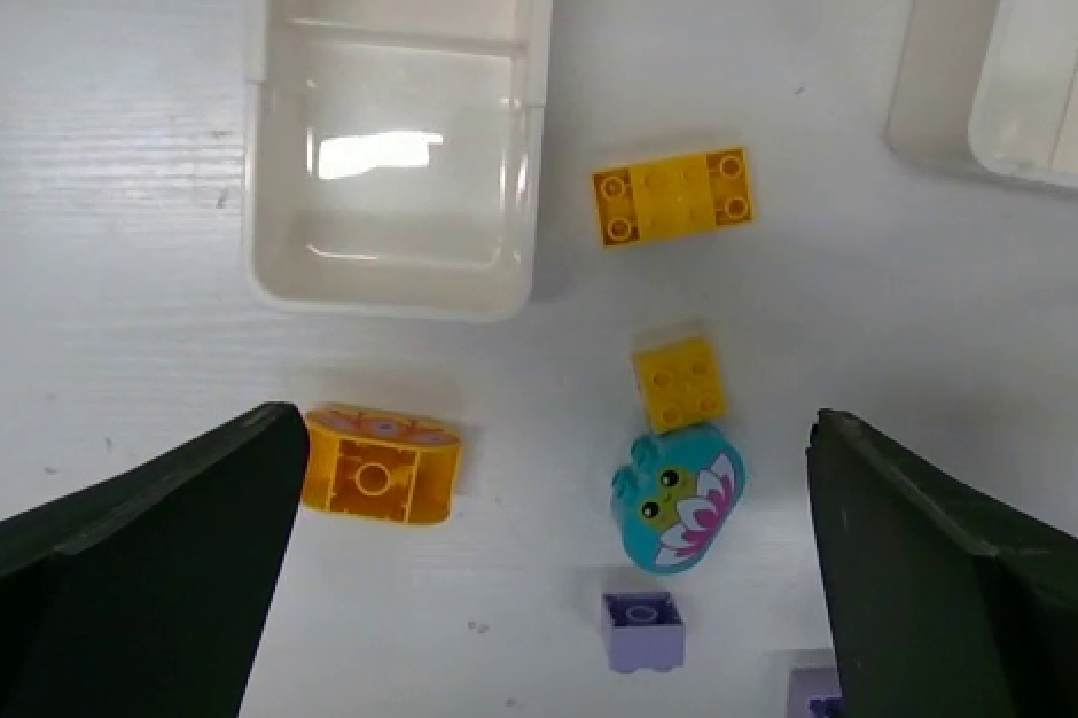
The small purple brick near <641, 622> has a depth from the camera of fifteen inches.
